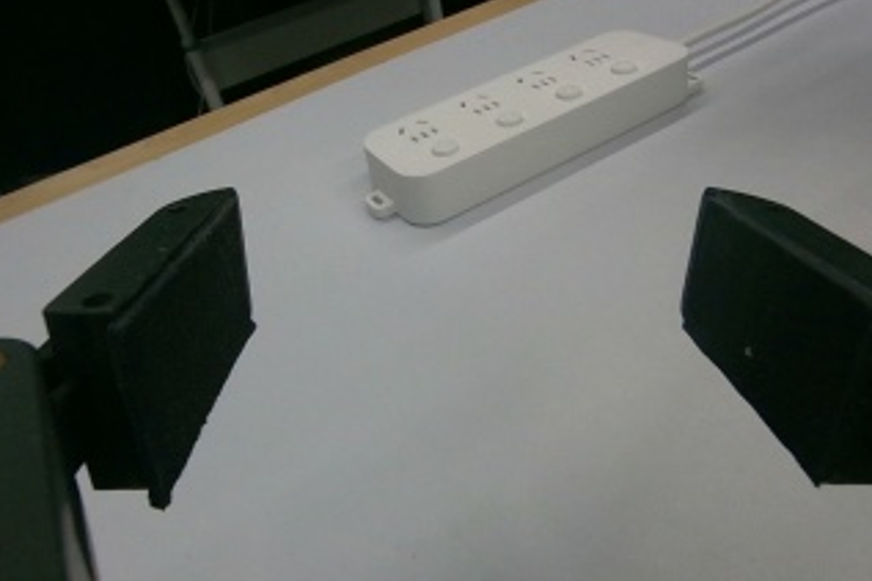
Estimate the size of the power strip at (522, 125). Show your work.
Real size ≈ 20.3 cm
Opposite edges: (373, 190), (686, 56)
Size in the image = √((686 − 373)² + (190 − 56)²) = 340 px
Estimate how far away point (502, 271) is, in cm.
28.1
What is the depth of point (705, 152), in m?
0.33
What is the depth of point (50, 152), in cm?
174.2
